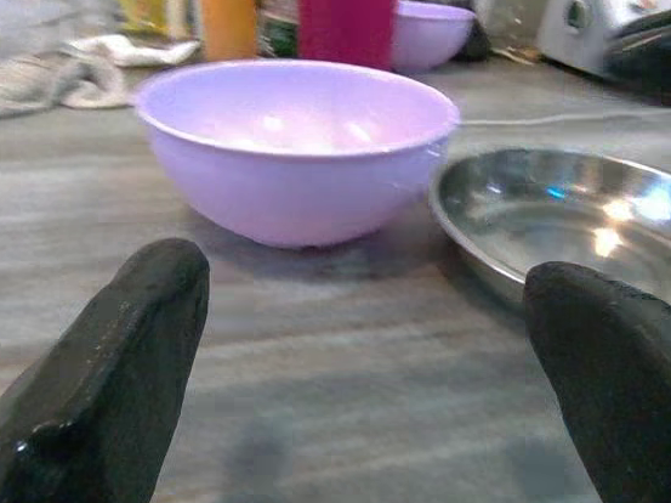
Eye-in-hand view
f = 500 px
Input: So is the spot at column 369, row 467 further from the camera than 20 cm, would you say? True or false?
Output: false
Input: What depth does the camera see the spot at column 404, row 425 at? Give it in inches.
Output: 5.9 in
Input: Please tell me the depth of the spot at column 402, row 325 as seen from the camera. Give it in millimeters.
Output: 189 mm
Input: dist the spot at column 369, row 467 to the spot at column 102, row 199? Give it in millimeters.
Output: 199 mm
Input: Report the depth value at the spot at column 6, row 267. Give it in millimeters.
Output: 203 mm
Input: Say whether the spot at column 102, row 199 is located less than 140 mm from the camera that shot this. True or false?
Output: false
